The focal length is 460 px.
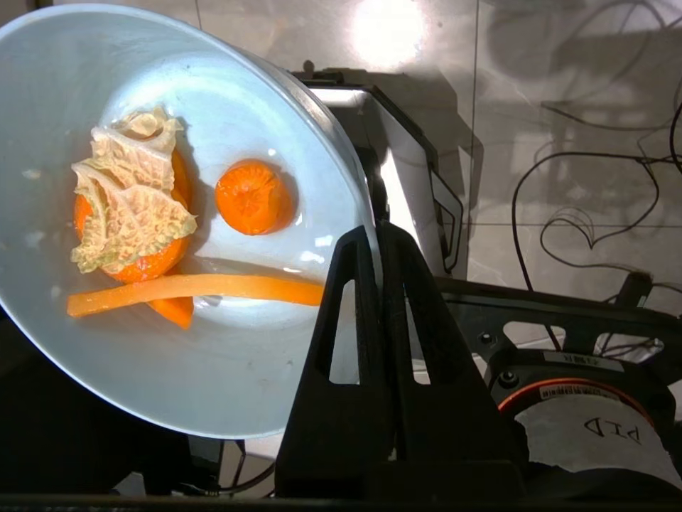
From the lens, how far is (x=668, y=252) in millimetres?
1056

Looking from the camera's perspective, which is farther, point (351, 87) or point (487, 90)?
point (487, 90)

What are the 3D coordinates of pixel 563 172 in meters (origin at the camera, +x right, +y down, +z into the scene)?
(0.494, -0.186, 1.019)

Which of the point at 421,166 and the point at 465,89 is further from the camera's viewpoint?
the point at 465,89

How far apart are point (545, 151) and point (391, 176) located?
1.302ft

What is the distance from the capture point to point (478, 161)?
104.8 centimetres

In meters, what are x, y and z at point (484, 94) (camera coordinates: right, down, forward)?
(0.306, -0.345, 0.980)

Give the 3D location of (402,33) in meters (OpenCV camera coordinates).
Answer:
(0.129, -0.469, 0.964)

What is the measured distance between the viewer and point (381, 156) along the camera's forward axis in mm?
839

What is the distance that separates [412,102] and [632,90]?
43.9cm

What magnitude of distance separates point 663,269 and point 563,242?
23.9 centimetres

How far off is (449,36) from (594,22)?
0.272 m

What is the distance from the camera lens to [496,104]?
98.5 cm

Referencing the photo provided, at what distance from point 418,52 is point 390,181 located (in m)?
0.325

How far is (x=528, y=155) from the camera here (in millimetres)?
1019

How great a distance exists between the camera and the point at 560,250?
110.1cm

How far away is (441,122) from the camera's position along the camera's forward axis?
1028 millimetres

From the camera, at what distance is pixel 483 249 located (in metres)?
1.145

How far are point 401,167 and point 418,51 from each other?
1.018ft

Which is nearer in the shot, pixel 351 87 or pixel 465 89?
pixel 351 87

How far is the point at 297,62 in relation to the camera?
1.042 metres
